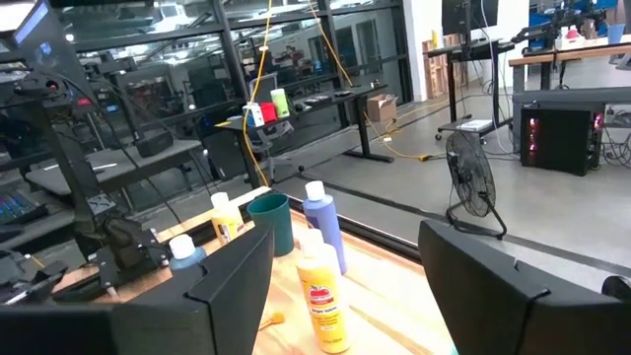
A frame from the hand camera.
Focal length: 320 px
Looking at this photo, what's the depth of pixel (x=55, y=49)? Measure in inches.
Approximately 39.4 inches

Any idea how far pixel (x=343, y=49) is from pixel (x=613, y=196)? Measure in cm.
Approximately 383.3 centimeters

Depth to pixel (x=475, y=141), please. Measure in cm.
Approximately 190.6 centimeters

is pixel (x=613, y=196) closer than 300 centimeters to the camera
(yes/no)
Yes

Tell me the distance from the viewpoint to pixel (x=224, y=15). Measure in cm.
Approximately 381.7 centimeters

